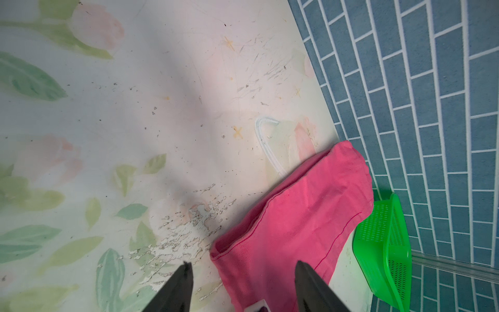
State whether the pants at column 295, row 216 appears left or right of the gripper. Reply in plain English.
Confirmed: right.

how far ahead along the gripper direction is the pants at column 295, row 216
[cm] Reply in plain English.
About 20.7 cm.

